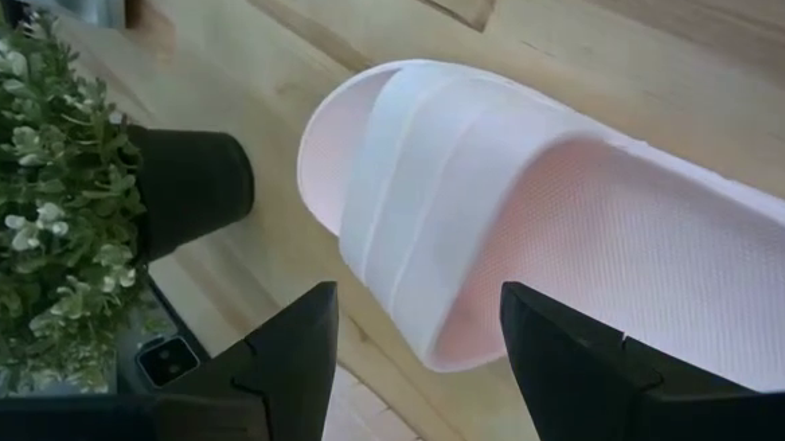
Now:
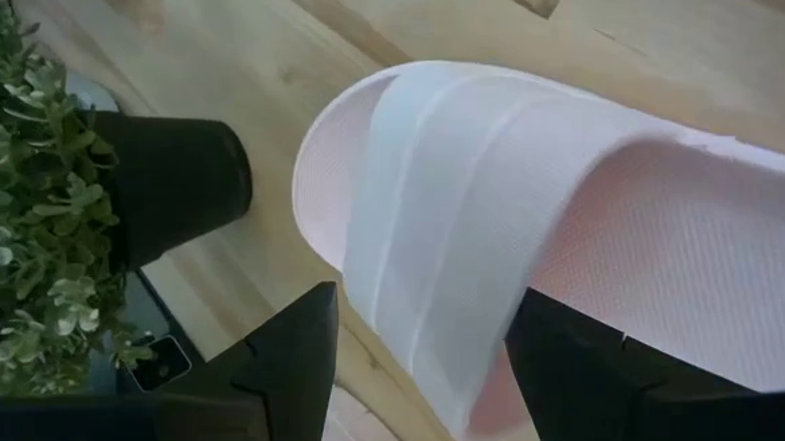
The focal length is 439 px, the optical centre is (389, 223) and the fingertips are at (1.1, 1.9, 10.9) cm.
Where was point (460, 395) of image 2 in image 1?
[429, 321]
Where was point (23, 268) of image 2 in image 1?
[73, 240]
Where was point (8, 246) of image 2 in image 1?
[63, 221]
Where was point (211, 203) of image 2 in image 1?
[219, 202]
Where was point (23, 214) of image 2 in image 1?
[72, 199]
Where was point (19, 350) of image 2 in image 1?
[70, 306]
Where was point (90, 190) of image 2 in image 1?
[125, 180]
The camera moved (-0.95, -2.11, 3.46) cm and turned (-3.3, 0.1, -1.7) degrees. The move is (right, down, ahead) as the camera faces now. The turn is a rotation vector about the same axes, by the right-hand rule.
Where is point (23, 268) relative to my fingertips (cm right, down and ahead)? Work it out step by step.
In image 1: (73, 240)
Lens distortion: small
Without the rotation = (73, 240) rotated by (3.3, -0.1, 1.7) degrees = (72, 205)
Parallax in y = 205 − 268 = -63 px
Pixels from centre = 205 − 223 = -18 px
Depth = (focal length × move down − pixels from centre × move ahead) ÷ parallax = (439 × (-2.11) − (-18) × 3.46) ÷ (-63) = (-926.29 − (-62.28)) ÷ (-63) = -864.01 ÷ (-63) = 13.7 cm
Right of the camera ≈ -11.6 cm
Down from the camera ≈ 1.4 cm
Offset = (right, down, depth) − fingertips = (-11.6, 1.4, 13.7) − (1.1, 1.9, 10.9) = (-12.7, -0.5, 2.8) cm
If I closed now, would that point be between the fingertips? no
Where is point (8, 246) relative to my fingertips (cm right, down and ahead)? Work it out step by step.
In image 1: (63, 221)
Lens distortion: small
Without the rotation = (63, 221) rotated by (3.3, -0.1, 1.7) degrees = (62, 186)
Parallax in y = 186 − 246 = -60 px
Pixels from centre = 186 − 223 = -37 px
Depth = (focal length × move down − pixels from centre × move ahead) ÷ parallax = (439 × (-2.11) − (-37) × 3.46) ÷ (-60) = (-926.29 − (-128.02)) ÷ (-60) = -798.27 ÷ (-60) = 13.3 cm
Right of the camera ≈ -11.7 cm
Down from the camera ≈ 0.7 cm
Offset = (right, down, depth) − fingertips = (-11.7, 0.7, 13.3) − (1.1, 1.9, 10.9) = (-12.8, -1.2, 2.4) cm
If I closed now, would that point be between the fingertips? no
